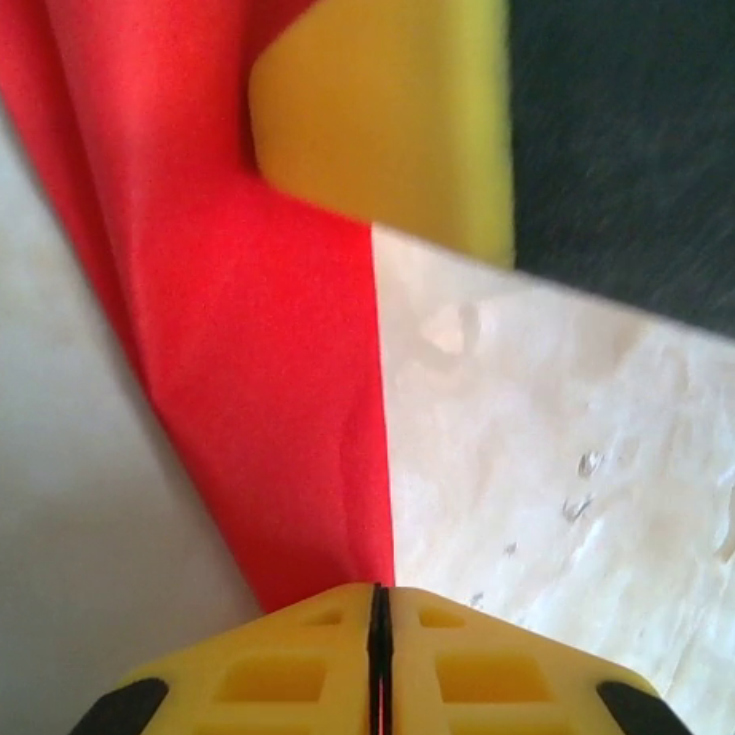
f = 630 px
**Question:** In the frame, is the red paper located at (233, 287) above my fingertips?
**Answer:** Yep.

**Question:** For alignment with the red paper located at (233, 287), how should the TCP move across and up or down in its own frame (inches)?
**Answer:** 0.8 inches left, 1.9 inches up.

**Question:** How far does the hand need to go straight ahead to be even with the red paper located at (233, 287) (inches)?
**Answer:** 0.4 inches.

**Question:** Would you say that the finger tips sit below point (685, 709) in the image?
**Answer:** Nope.

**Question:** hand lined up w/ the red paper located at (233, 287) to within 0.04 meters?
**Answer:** Nope.

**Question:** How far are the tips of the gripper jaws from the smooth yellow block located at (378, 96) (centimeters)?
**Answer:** 7.1 centimeters.

